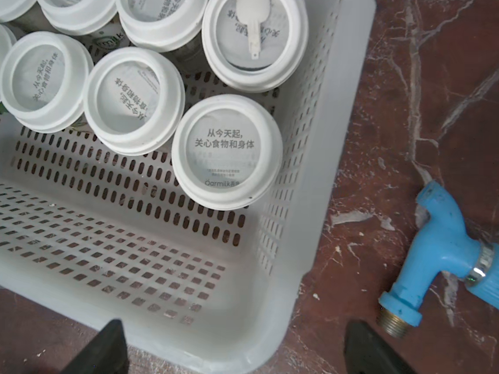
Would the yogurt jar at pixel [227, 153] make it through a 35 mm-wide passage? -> nope
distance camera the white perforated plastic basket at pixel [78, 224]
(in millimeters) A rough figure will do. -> Estimated at 254 mm.
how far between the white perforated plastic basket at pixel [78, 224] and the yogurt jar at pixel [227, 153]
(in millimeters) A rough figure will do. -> Just about 152 mm.
